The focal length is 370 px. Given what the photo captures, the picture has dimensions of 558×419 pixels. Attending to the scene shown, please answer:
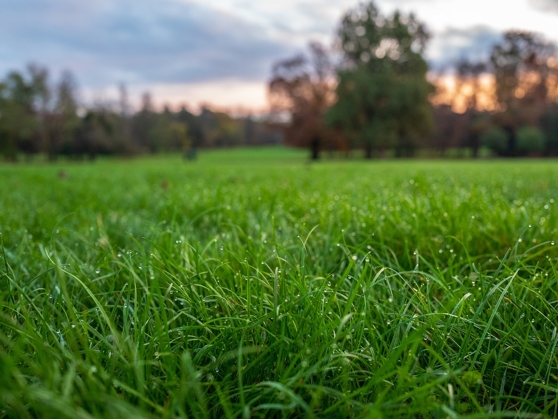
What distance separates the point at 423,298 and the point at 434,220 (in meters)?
0.99

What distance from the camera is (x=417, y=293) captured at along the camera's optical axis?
1274mm

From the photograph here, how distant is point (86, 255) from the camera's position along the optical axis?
193cm

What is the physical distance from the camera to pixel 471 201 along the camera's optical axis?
2.30 m

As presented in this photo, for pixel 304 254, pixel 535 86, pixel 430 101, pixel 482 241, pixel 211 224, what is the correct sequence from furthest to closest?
pixel 535 86, pixel 430 101, pixel 211 224, pixel 482 241, pixel 304 254

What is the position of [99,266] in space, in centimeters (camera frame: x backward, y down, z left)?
(-149, 22, 71)

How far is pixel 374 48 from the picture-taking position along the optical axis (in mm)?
31236

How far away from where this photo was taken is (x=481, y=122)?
138 ft

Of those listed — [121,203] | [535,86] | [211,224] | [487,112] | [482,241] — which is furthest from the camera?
[487,112]

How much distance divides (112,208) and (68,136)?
44761 millimetres

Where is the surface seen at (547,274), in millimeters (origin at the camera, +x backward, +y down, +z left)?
(-1420, 254, -1046)

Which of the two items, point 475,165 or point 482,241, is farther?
point 475,165

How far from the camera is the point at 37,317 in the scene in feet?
3.82

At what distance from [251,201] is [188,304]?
211 centimetres

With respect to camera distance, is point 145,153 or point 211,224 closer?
point 211,224

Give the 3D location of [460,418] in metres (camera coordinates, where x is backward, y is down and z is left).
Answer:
(-0.68, 0.38, -0.33)

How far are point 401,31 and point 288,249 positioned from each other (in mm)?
33100

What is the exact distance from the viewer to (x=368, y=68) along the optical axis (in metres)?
31.2

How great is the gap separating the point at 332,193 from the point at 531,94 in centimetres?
4352

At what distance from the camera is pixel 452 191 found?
11.5ft

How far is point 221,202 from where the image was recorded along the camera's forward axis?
3272 millimetres

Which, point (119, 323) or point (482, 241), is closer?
point (119, 323)

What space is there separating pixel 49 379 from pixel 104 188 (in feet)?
16.7
